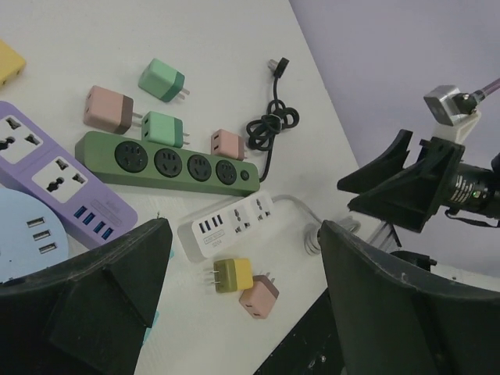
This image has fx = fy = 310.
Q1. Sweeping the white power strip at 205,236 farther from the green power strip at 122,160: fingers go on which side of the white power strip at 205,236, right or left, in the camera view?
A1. left

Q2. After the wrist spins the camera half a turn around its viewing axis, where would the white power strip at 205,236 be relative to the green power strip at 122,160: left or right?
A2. left

